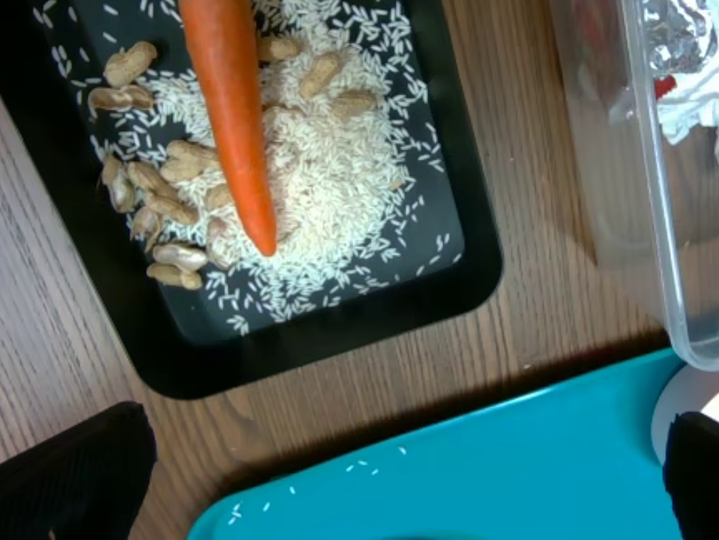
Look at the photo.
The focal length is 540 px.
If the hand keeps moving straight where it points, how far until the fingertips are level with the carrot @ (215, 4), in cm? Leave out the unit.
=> 17.7
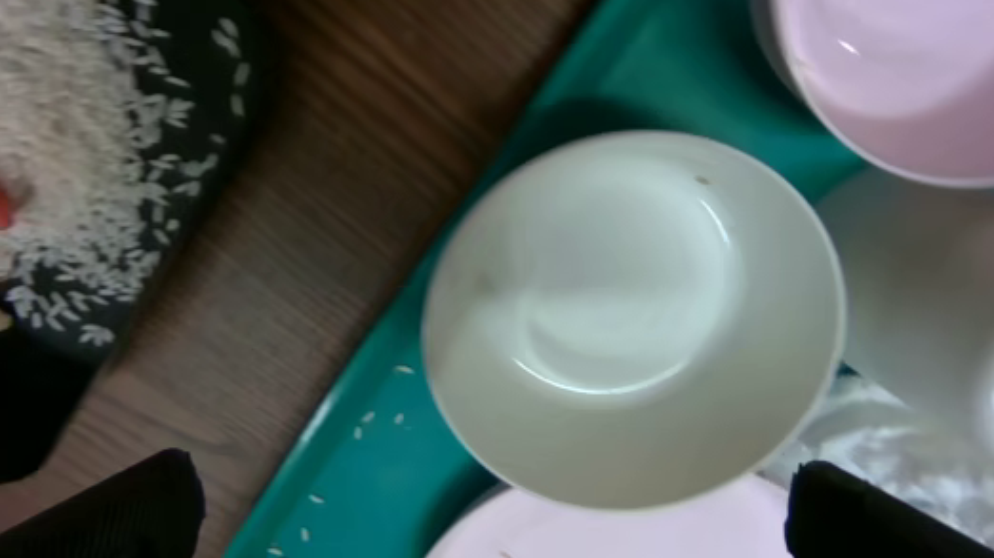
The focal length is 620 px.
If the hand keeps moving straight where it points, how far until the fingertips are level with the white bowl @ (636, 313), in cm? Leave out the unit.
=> 12.1
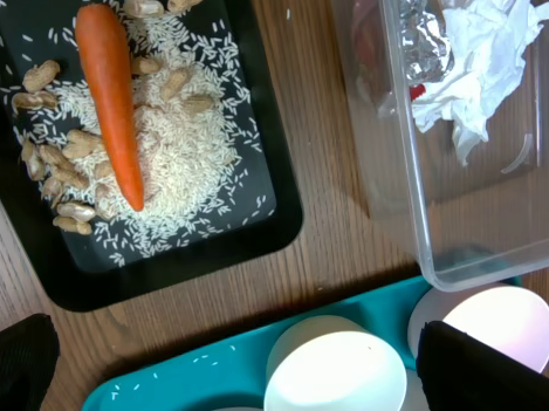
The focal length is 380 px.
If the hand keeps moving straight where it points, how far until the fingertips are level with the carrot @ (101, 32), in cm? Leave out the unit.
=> 17.8
